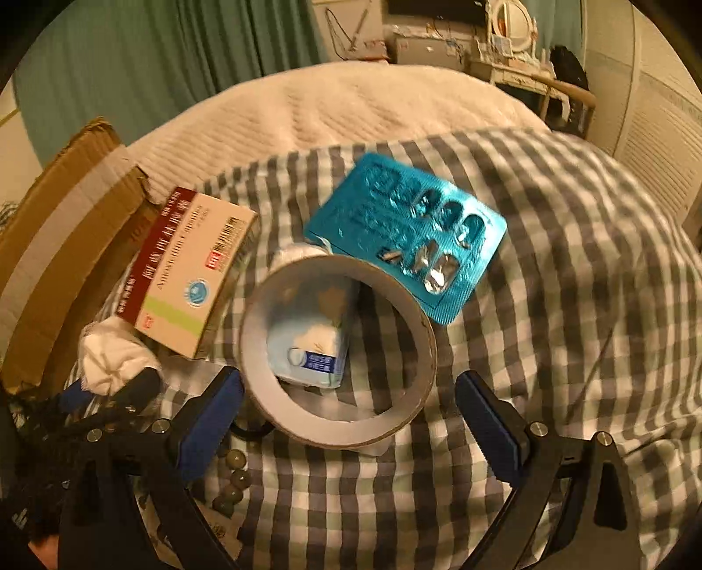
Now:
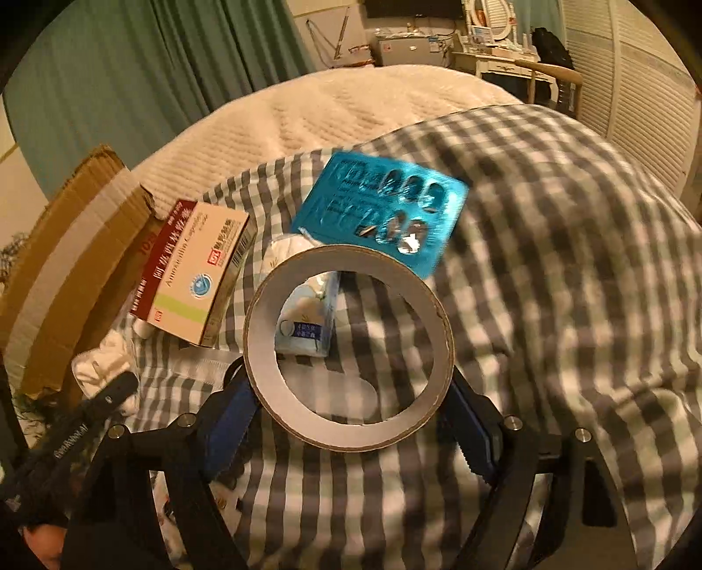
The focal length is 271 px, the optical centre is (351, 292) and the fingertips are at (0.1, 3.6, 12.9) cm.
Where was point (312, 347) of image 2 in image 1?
[324, 380]
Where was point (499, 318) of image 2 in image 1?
[525, 361]
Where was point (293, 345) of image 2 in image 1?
[303, 376]
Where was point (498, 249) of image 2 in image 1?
[538, 290]
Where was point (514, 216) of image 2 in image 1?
[561, 258]
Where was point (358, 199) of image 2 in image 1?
[384, 215]
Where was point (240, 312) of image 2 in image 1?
[238, 323]
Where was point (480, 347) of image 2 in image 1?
[502, 390]
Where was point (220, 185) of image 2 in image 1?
[225, 174]
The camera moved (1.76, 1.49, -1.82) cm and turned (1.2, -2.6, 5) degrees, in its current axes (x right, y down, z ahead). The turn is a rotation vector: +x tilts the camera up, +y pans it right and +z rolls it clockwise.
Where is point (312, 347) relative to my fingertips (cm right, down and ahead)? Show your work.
Match in image 1: (324, 380)
Lens distortion: small
With the camera's turn undone = (324, 380) rotated by (-1.2, 2.6, -5) degrees = (344, 388)
Parallax in y = 388 − 347 = 41 px
Pixels from centre = 388 − 292 = 96 px
Depth = (focal length × move down − pixels from centre × move ahead) ÷ parallax = (271 × 1.49 − 96 × (-1.82)) ÷ 41 = (403.79 − (-174.72)) ÷ 41 = 578.51 ÷ 41 = 14.1 cm
Right of the camera = (x − centre x) × depth ÷ focal length = (312 − 351) × 14.1 ÷ 271 = -2.0 cm
Down from the camera = (y − centre y) × depth ÷ focal length = (347 − 292) × 14.1 ÷ 271 = 2.9 cm
From the fingertips = (right, down, depth) − fingertips = (-2.0, 2.9, 14.1) − (0.1, 3.6, 12.9) = (-2.1, -0.7, 1.2) cm
Would closing now pinch that exact spot? maybe
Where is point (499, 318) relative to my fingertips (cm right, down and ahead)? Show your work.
Match in image 1: (525, 361)
Lens distortion: too large to triangulate
Estimated depth ≈ 11.9 cm
Right of the camera ≈ 7.3 cm
Down from the camera ≈ 1.3 cm
From the fingertips = (right, down, depth) − fingertips = (7.3, 1.3, 11.9) − (0.1, 3.6, 12.9) = (7.2, -2.3, -1.0) cm
Would closing now pinch that exact spot? no
